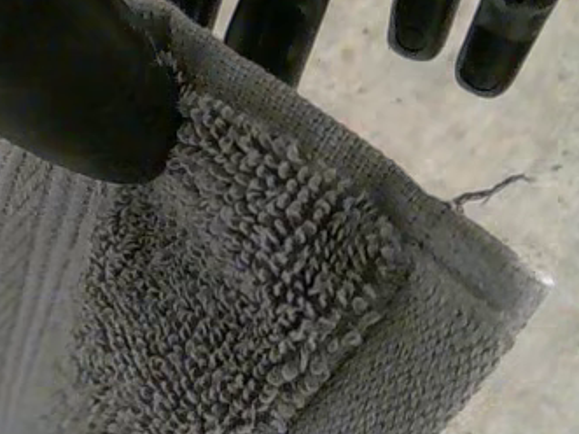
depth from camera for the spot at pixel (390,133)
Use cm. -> Depth: 71.4 cm.
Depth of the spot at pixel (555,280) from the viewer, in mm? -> 675 mm from the camera.
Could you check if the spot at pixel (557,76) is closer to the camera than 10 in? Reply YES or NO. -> NO
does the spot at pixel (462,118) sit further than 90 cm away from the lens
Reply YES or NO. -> NO
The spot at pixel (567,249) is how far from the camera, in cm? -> Somewhere near 67.2 cm.
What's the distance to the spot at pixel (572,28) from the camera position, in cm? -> About 66.6 cm.
